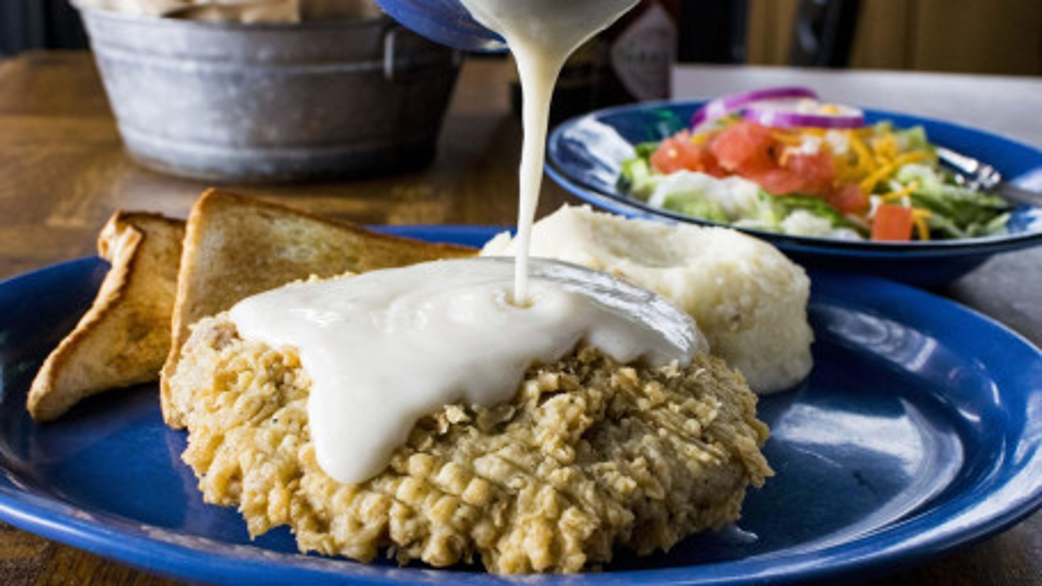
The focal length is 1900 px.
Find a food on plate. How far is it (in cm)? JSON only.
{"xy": [479, 461], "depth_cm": 48.7}
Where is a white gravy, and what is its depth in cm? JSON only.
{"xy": [443, 342], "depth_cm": 50.5}
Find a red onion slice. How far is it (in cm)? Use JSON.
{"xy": [745, 101], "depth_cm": 87.0}
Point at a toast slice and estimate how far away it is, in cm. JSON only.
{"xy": [269, 259], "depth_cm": 62.9}
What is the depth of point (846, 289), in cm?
64.4
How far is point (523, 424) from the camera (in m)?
0.499
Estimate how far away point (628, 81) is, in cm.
96.2
